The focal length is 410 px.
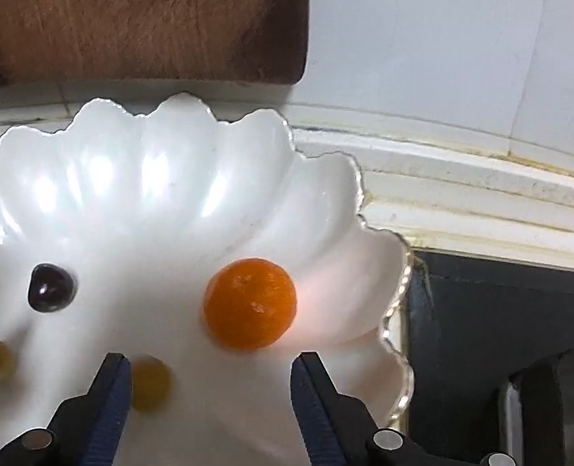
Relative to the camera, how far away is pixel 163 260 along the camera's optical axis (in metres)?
0.24

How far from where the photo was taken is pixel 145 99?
267 millimetres

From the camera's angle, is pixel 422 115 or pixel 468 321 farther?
pixel 422 115

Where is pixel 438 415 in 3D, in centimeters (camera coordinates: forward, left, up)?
(18.5, -8.2, -9.1)

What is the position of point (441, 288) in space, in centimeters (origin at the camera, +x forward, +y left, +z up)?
(23.9, -9.7, -3.3)

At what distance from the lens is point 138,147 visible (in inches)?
10.24

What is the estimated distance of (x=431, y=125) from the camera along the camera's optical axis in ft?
0.87

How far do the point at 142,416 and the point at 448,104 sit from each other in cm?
26.2

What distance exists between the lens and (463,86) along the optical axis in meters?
0.24

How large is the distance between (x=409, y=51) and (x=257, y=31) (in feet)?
0.32

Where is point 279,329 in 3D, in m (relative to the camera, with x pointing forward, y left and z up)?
(0.187, 0.003, -0.045)

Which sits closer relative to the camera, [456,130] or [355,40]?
[355,40]

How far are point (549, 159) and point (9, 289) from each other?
0.39m

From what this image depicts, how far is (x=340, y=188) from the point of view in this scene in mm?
210

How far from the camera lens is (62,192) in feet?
0.80

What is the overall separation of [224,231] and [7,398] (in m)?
0.16

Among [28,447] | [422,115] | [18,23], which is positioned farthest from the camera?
[422,115]

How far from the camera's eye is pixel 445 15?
8.17 inches

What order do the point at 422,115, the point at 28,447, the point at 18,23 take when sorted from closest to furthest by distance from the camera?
the point at 28,447 < the point at 18,23 < the point at 422,115

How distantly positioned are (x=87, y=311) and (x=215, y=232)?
0.304 feet

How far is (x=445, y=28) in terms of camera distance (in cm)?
21.4
